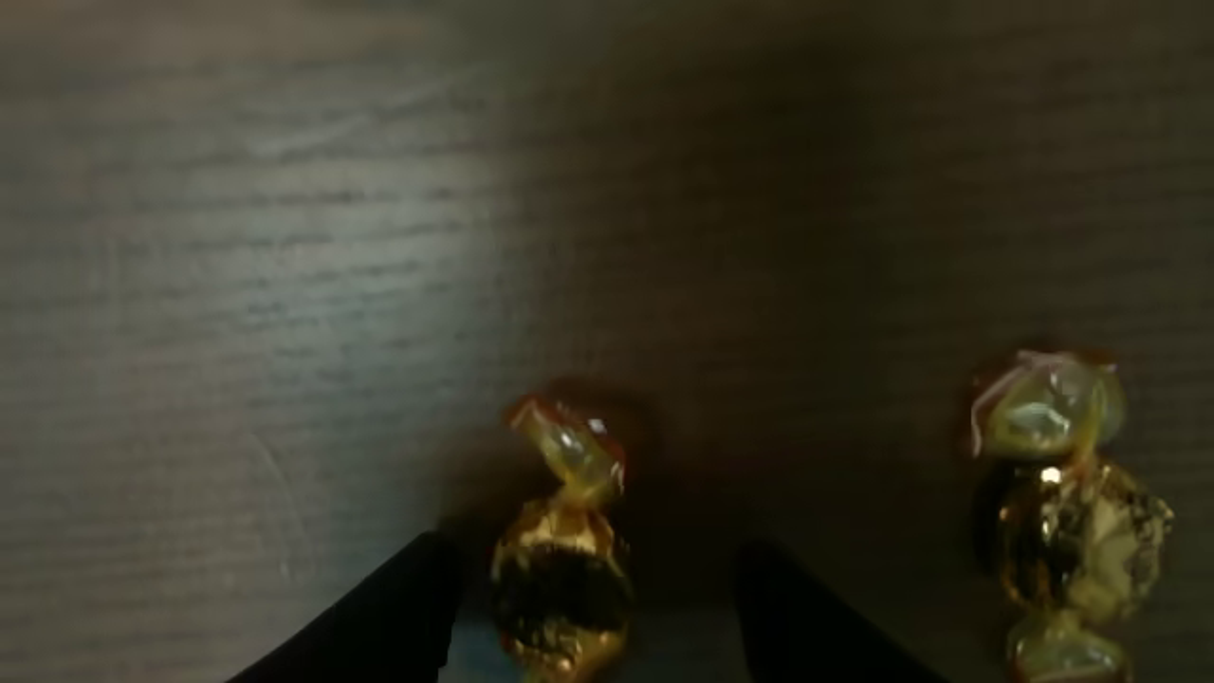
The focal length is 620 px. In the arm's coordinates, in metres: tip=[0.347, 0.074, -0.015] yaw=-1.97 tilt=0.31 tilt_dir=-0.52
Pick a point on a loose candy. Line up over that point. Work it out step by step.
Loose candy: pixel (560, 570)
Spot straight below the gripper: (605, 538)
Gap right in the picture ~ -0.007 m
Gap up in the picture ~ 0.003 m
Picture right, in the arm's axes = (cos(yaw), sin(yaw)) = (cos(-1.97), sin(-1.97)) = (-0.389, -0.921)
Picture up, in the arm's axes = (-sin(yaw), cos(yaw)) = (0.921, -0.389)
Move = gap right * picture right + gap up * picture up = -0.007 * (-0.389, -0.921) + 0.003 * (0.921, -0.389) = (0.005, 0.005) m
Goal = tip + move = (0.347, 0.074) + (0.005, 0.005) = (0.352, 0.079) m
Length of the move = sqrt(0.005**2 + 0.005**2) = 0.007 m
Lined up before moving (within 0.02 m)? 0.007 < 0.02, so yes
